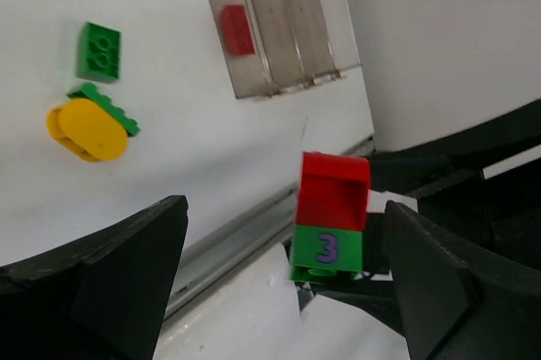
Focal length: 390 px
[request] Is the green lego near 86,91 to your left, gripper-wise? Yes or no?
[reply] yes
[request] For alignment with the green brick near 323,250, what lateral step should the arm take in metres?
[reply] right 0.017 metres
[request] Forward gap along the tool axis between gripper tips and the green lego near 86,91 in metres?
[reply] 0.175 metres
[request] Along the viewing direction, how far away is the green brick near 323,250 in metres?
[reply] 0.175 metres
